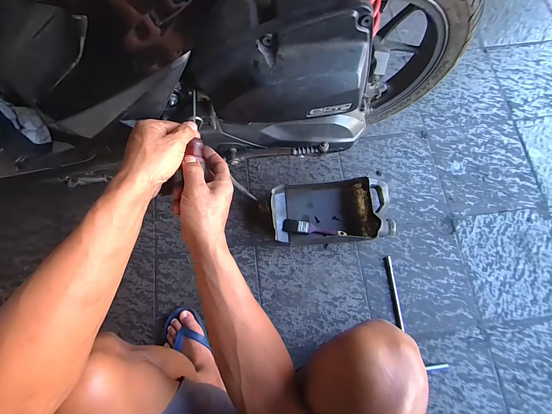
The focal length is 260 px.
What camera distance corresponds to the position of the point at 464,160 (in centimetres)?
82.4

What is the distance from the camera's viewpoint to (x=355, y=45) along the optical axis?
0.353 m

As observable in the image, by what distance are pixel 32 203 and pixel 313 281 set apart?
90.3 cm

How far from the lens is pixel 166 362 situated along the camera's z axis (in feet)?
1.337

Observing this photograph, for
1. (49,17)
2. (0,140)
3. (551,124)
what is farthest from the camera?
(551,124)

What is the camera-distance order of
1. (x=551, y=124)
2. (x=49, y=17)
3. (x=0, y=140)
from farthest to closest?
(x=551, y=124)
(x=0, y=140)
(x=49, y=17)

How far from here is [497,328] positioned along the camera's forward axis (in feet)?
2.299

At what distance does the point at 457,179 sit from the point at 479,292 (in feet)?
1.099

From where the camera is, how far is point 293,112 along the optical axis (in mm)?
405

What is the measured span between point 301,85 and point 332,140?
0.631 ft

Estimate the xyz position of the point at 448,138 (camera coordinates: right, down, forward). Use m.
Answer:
(0.563, -0.224, 0.850)

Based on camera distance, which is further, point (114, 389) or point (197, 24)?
point (114, 389)

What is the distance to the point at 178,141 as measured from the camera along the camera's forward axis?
337 millimetres

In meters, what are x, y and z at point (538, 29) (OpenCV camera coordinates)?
(0.946, -0.639, 0.937)

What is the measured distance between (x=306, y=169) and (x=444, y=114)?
0.504m

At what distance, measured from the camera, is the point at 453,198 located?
791 millimetres

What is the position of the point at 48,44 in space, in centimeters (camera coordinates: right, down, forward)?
(-24.7, -17.7, 28.2)

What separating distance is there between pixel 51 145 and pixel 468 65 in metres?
1.229

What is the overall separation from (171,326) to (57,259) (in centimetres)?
50.1

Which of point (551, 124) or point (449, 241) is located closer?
point (449, 241)

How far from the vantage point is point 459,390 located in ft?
2.176

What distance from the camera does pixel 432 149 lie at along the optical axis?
839 mm
